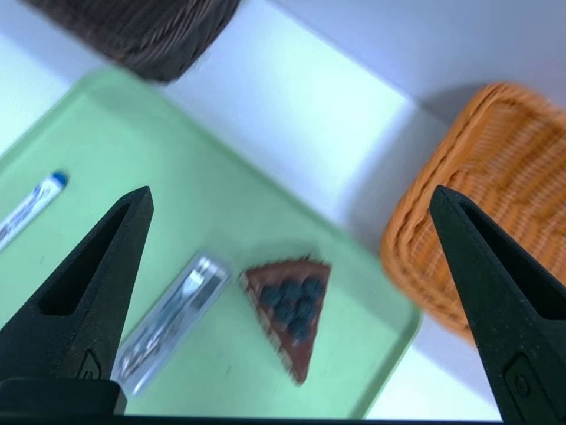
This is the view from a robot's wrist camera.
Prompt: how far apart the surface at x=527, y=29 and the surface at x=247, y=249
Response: about 26.8 centimeters

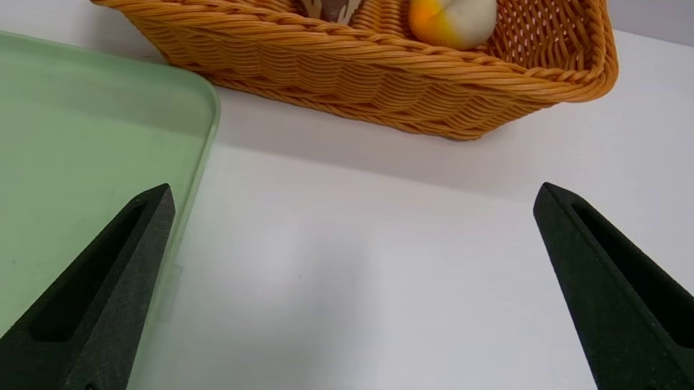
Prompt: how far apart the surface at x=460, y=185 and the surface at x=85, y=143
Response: about 23.5 centimeters

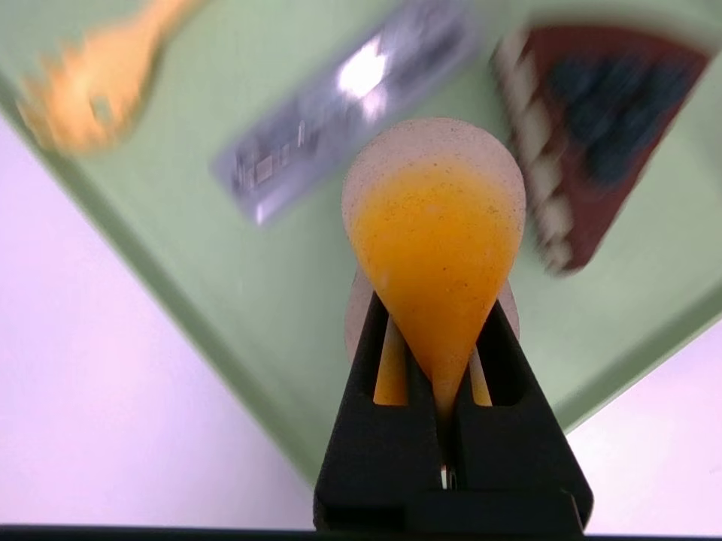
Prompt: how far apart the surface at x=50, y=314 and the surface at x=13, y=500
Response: about 9.3 centimeters

